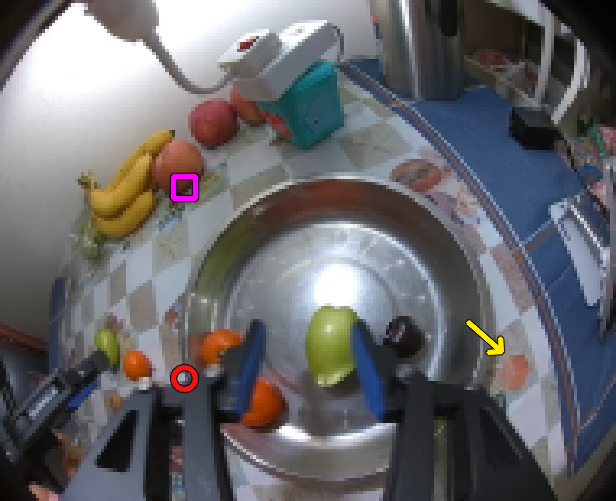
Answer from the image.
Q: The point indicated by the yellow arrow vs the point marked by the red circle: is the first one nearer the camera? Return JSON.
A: {"result": true}
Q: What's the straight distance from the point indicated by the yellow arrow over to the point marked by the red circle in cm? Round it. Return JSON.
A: {"result_cm": 29}
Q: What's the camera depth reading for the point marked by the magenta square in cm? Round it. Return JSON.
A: {"result_cm": 29}
